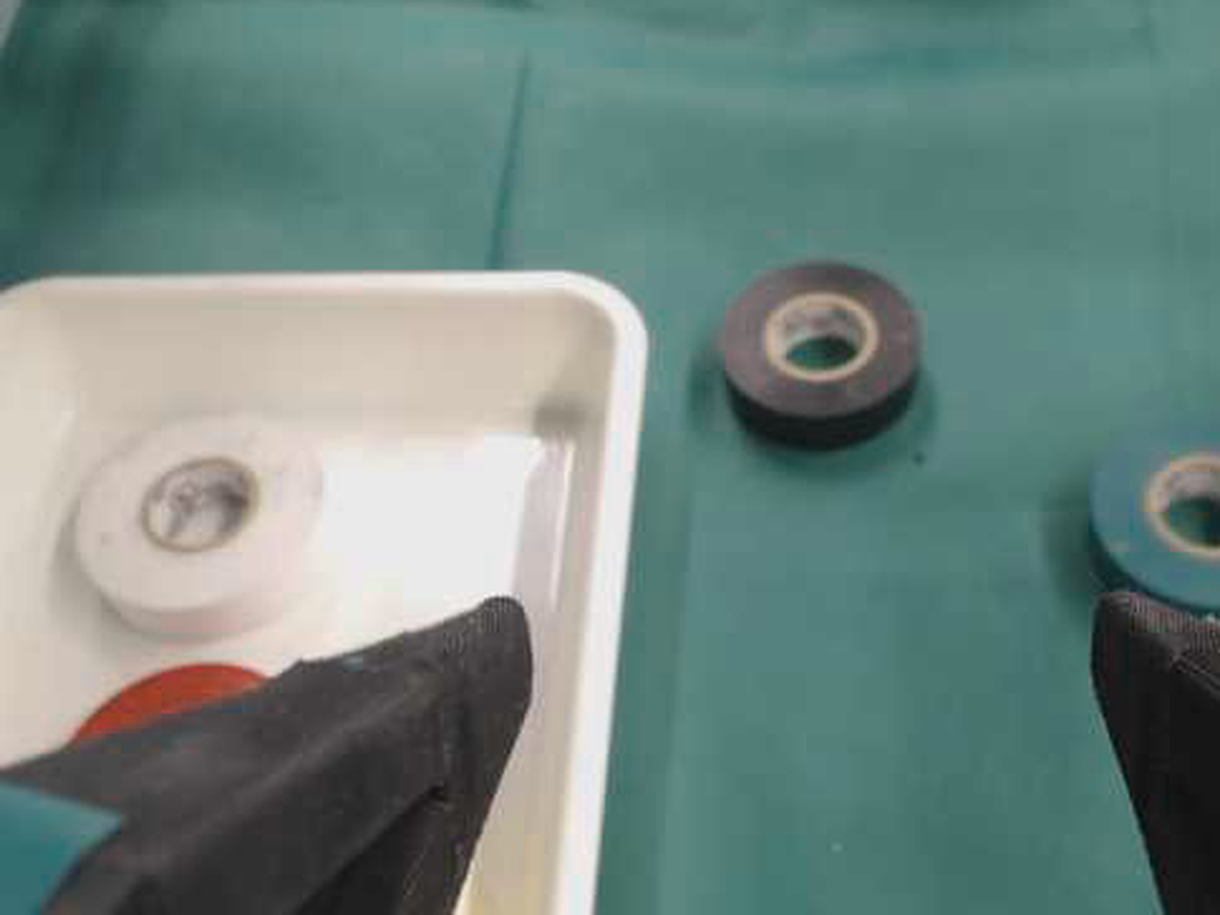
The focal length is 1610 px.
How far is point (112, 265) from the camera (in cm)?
58.3
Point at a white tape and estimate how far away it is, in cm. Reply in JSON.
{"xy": [197, 517], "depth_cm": 52.0}
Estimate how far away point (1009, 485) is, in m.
0.516
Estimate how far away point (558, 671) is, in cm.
47.4
